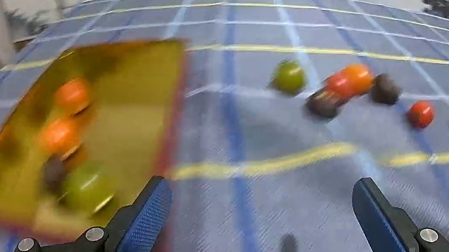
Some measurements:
From this photo, how wide is the green fruit at x=289, y=76? Approximately 3.7 cm
distance from camera to the orange tomato at x=73, y=96? Approximately 24.1 cm
Estimate how far from the lens the green fruit at x=289, y=76 is. Approximately 29.4 cm
